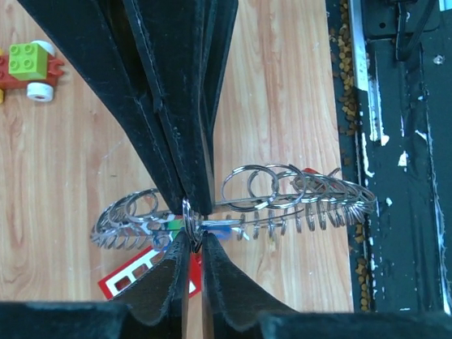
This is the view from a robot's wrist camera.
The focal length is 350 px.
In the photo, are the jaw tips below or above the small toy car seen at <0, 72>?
In the photo, the jaw tips are below the small toy car seen at <0, 72>.
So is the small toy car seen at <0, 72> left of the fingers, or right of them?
Going by the photo, left.
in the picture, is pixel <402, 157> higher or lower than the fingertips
Pixel <402, 157> is higher in the picture.
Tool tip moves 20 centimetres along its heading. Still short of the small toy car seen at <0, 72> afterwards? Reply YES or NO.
YES
